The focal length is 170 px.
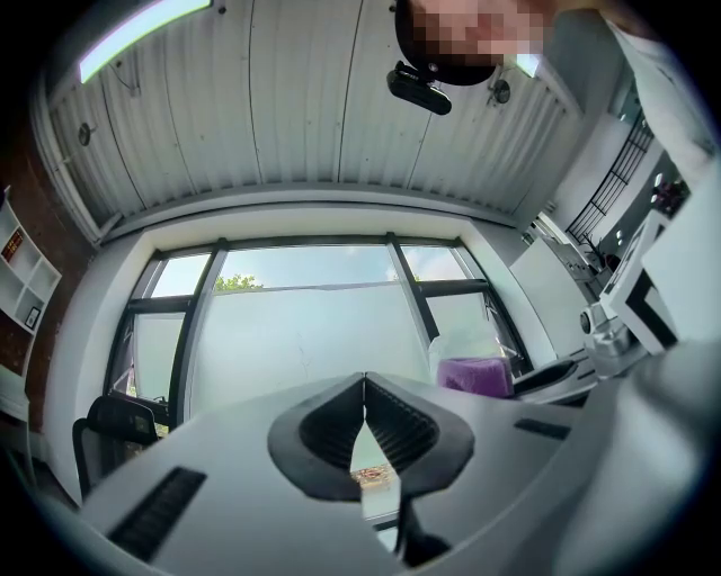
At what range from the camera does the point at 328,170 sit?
1.33 meters

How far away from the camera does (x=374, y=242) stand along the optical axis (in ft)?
5.38

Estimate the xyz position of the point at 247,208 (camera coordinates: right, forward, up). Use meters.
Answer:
(-0.987, 1.244, 0.706)

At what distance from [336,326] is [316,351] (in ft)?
0.70

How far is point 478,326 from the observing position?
0.48 m

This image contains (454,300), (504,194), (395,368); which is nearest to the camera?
(395,368)

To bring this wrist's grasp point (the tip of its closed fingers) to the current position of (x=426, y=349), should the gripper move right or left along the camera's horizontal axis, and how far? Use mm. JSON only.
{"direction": "right", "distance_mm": 441}

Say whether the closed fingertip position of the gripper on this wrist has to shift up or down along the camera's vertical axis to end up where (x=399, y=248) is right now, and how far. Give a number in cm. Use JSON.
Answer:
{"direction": "up", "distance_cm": 43.8}

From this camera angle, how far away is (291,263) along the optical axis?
55.48 inches

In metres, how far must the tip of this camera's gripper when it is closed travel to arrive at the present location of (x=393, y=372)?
1.02

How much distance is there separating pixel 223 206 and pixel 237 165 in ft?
1.26

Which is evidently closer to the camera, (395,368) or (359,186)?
(395,368)

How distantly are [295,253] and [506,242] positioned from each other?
226.0 centimetres

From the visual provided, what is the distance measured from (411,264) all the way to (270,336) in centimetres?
134.8

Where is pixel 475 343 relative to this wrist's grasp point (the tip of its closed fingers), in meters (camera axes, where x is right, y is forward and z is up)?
(0.354, 0.345, -0.118)

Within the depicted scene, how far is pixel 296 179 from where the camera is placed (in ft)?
4.42

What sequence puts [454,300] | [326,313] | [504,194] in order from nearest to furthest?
[326,313] → [454,300] → [504,194]

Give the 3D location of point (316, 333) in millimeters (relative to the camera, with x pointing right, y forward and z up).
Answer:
(-291, 1082, -297)

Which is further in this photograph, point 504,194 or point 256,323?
point 504,194

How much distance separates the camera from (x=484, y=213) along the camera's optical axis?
168.1cm

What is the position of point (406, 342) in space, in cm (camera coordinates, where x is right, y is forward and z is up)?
(31.8, 111.5, -37.1)

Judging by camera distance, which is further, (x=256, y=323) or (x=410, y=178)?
(x=410, y=178)

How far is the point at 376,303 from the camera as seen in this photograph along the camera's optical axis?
1272mm

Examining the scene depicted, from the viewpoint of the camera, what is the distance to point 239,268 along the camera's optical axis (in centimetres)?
131.7

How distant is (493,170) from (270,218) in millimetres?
2409

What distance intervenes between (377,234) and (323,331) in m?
1.09

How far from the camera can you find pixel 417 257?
1678 millimetres
